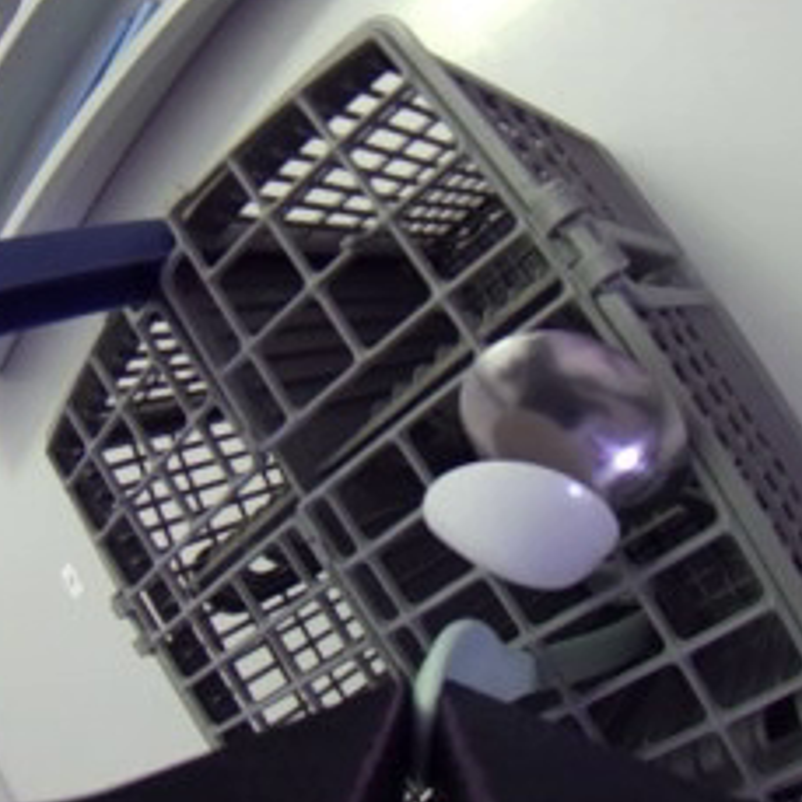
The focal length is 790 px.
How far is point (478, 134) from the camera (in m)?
0.12
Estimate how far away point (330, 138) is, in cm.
13.6
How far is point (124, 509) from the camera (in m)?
0.19
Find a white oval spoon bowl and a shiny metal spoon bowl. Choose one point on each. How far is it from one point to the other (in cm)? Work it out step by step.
White oval spoon bowl: pixel (523, 523), depth ≈ 10.7 cm
Shiny metal spoon bowl: pixel (572, 397), depth ≈ 10.5 cm
Gap across the image ≈ 1.8 cm
Depth gap = 10.7 - 10.5 = 0.2 cm
Total distance = √(gap across the image² + depth gap²) = √(1.8² + 0.2²) = 1.8 cm
